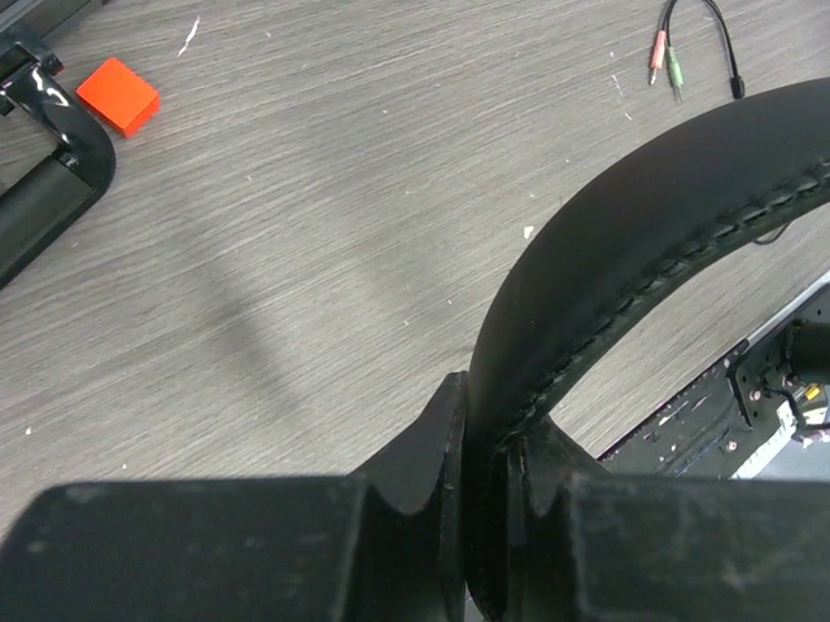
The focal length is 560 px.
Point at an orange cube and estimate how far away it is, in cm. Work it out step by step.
Pixel: (121, 97)
Edges: (100, 117), (137, 77)
Size in the image = sqrt((137 - 100)**2 + (117 - 77)**2) = 54 px
Real size ~ 2.6 cm
Distance = focal length * real size / size in the image = 560 * 2.6 / 54 = 27.0 cm
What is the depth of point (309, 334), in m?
0.341
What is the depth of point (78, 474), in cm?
28.4
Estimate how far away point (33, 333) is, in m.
0.274
